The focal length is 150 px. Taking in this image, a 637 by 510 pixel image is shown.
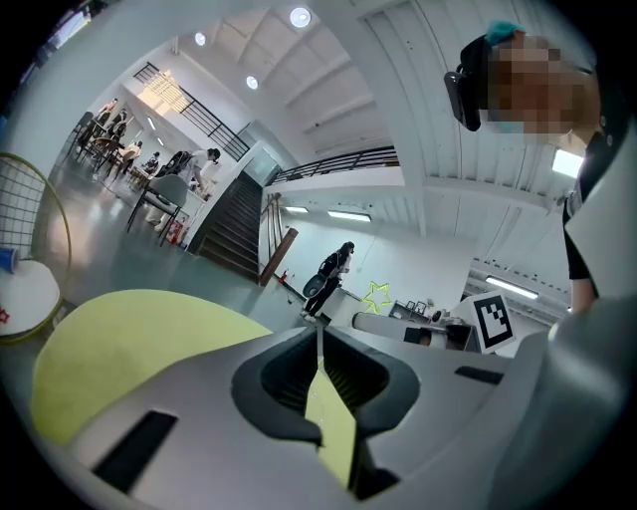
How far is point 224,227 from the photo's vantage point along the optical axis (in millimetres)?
2675

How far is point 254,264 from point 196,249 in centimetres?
116.7

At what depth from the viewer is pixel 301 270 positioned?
400.4 centimetres

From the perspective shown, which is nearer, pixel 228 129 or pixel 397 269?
pixel 397 269

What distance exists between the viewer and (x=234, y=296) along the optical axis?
1.699 metres

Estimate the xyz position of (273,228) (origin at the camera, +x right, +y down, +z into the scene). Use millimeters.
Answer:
(-1053, -603, 3396)

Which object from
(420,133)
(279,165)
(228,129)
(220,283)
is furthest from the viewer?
(279,165)

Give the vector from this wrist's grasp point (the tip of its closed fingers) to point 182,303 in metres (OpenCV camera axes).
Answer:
(-0.383, 0.082, 0.212)

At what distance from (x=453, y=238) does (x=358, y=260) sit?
189.9 centimetres

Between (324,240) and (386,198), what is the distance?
193.4cm

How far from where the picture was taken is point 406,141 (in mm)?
1234

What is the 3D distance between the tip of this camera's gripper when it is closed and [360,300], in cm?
257.5

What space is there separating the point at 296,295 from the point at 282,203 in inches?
133.92

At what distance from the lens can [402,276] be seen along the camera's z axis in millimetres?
2480

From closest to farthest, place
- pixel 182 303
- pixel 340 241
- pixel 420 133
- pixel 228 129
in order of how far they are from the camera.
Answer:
pixel 182 303 < pixel 420 133 < pixel 340 241 < pixel 228 129

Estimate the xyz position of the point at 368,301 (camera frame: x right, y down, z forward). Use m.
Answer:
(0.911, 0.851, 2.584)

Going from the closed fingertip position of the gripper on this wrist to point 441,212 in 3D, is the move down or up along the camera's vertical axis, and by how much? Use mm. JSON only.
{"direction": "up", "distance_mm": 728}

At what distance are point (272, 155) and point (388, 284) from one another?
7.791 metres

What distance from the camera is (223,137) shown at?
13.927ft

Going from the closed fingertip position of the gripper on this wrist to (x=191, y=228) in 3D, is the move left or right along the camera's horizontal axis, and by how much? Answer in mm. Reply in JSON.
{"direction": "left", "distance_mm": 1745}

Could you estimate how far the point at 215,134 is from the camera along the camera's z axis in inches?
157.63

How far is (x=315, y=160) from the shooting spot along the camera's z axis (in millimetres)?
6820

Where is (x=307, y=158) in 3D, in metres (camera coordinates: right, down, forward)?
(-0.546, -4.604, 6.523)

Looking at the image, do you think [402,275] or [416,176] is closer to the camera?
[416,176]

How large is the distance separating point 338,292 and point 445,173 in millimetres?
2571

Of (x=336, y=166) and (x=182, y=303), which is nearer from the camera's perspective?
(x=182, y=303)

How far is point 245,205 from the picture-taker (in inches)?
153.53
